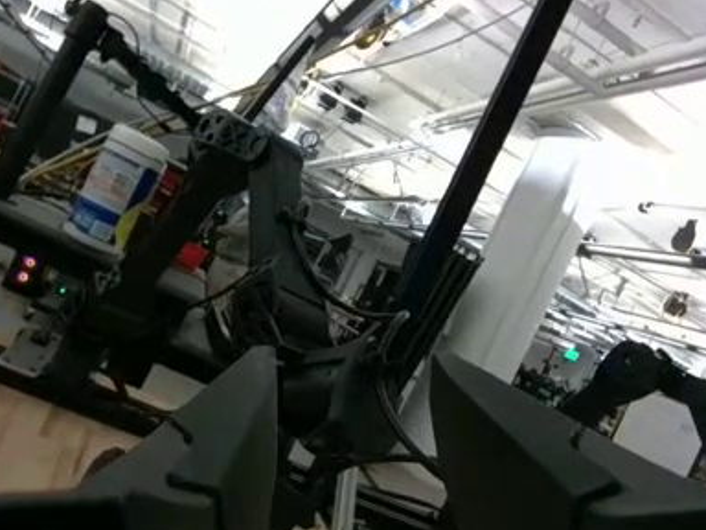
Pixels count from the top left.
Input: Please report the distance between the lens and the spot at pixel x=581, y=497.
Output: 0.06 m
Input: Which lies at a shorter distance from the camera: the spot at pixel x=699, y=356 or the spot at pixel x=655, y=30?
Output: the spot at pixel x=655, y=30
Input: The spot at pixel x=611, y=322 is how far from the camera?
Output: 5.38 m
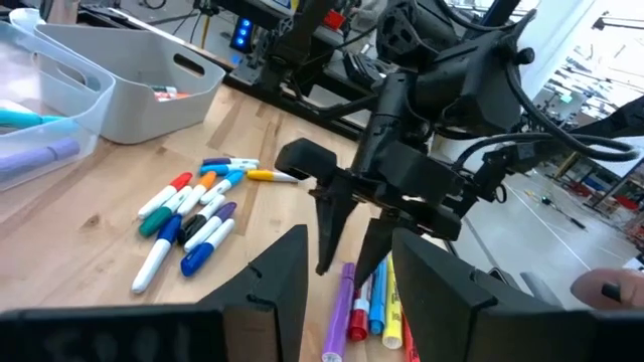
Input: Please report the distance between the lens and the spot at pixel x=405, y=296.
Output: 0.09 m
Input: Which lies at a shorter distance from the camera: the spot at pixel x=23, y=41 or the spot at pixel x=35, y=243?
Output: the spot at pixel x=35, y=243
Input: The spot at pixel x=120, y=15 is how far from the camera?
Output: 0.80 m
